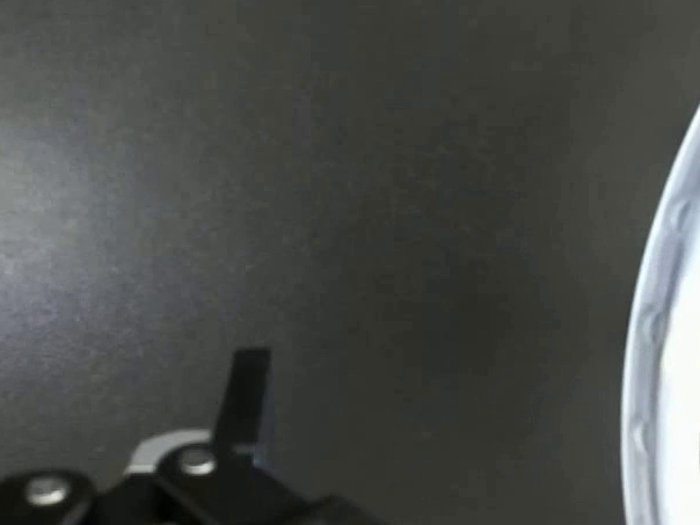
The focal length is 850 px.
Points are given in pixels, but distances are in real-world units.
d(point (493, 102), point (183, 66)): 8.7cm
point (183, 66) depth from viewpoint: 24.0cm
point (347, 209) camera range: 24.4cm
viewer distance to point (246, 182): 24.3cm
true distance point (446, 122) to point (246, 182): 5.9cm
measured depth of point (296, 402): 24.9cm
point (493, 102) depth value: 24.0cm
